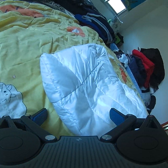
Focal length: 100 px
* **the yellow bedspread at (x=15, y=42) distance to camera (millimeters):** 144
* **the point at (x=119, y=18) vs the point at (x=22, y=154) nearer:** point at (x=22, y=154)
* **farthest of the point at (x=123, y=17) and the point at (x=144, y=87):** point at (x=123, y=17)
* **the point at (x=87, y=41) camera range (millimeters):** 385
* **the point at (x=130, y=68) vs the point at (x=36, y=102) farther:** point at (x=130, y=68)
